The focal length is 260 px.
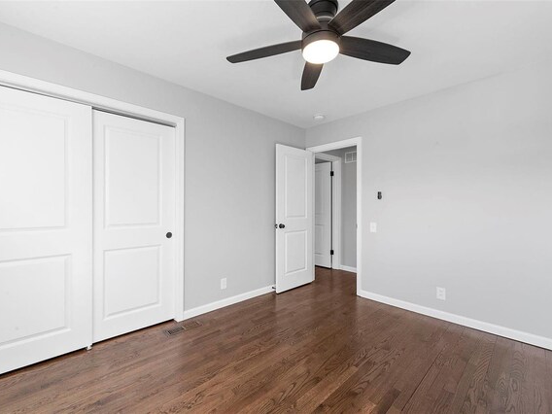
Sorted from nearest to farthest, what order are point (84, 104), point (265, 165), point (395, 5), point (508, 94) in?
point (395, 5) < point (84, 104) < point (508, 94) < point (265, 165)

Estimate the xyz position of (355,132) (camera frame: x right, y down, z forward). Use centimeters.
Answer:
(110, -104, 370)

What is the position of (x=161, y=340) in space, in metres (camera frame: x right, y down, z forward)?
(-1.06, 1.24, 2.37)

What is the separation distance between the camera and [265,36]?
2006 mm

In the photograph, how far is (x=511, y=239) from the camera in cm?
257

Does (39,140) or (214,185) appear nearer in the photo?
(39,140)

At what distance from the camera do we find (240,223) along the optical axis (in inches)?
133

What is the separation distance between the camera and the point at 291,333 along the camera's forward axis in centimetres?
255

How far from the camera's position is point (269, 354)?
2.19m

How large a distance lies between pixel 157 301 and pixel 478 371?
284cm

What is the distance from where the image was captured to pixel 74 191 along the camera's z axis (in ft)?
6.97

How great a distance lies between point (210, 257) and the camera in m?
3.04

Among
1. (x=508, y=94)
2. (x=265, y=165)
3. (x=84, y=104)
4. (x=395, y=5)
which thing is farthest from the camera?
(x=265, y=165)

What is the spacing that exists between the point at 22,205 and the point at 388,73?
3.34 meters

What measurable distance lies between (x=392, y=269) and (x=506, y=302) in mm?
1074

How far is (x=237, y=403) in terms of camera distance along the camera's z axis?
5.33 feet

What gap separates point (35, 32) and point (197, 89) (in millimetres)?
1368

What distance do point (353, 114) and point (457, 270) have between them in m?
2.30

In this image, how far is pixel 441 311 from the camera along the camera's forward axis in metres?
2.96

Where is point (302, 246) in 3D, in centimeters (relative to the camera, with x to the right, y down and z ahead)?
(41, 61, 408)

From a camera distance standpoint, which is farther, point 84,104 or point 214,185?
point 214,185

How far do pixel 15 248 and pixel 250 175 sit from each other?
7.84ft

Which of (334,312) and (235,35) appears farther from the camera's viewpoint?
(334,312)
